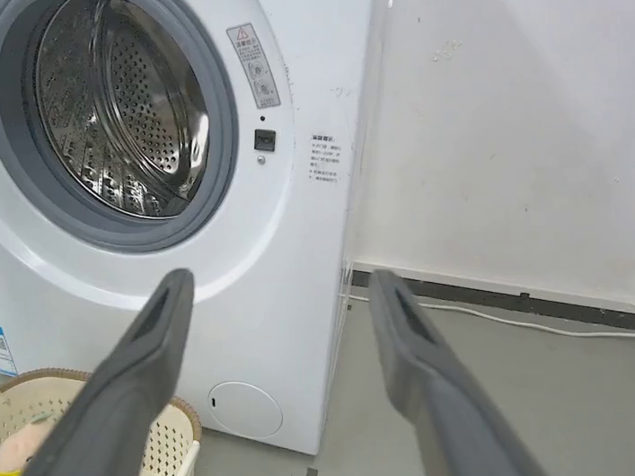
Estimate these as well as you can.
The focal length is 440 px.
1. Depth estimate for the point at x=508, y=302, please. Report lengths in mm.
1075 millimetres
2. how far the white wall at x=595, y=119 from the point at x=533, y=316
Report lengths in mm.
445 millimetres
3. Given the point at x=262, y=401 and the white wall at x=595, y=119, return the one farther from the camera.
the white wall at x=595, y=119
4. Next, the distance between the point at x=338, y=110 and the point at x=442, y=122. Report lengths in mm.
576 millimetres
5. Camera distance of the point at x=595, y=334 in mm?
1023 millimetres
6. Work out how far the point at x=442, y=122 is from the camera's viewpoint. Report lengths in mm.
941 millimetres
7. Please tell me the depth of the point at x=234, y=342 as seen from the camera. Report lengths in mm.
572 millimetres
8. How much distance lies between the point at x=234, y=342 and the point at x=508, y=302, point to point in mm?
749 millimetres
